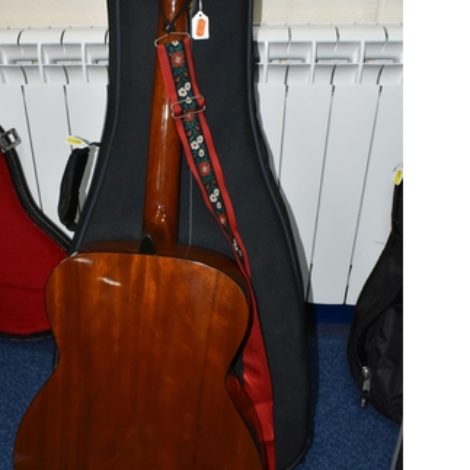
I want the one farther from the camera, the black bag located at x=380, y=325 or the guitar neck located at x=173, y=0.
the black bag
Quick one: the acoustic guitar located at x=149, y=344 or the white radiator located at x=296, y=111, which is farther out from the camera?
the white radiator
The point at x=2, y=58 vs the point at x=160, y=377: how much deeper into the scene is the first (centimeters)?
about 25.3cm
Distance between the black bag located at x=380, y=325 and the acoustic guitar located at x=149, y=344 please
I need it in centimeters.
about 50.6cm
